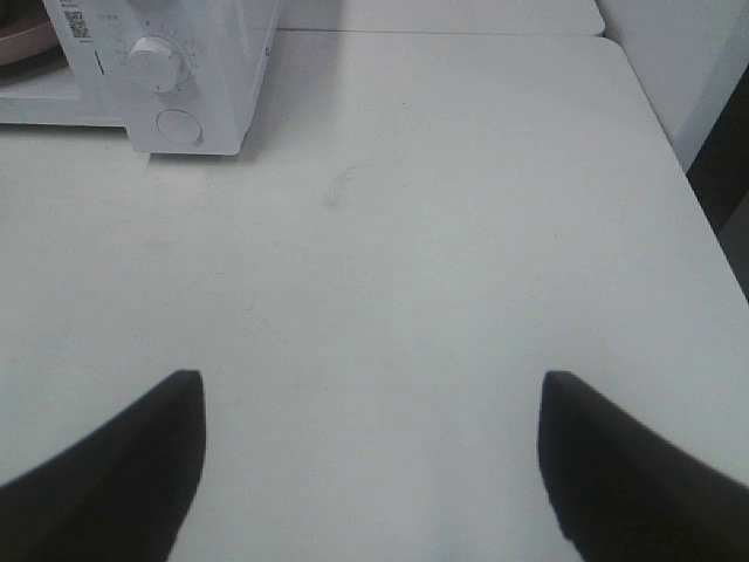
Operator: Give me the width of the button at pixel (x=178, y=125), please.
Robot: 3.6cm.
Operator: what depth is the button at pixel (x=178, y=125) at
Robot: 48.9cm.
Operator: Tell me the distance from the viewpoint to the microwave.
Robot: 43.2cm.
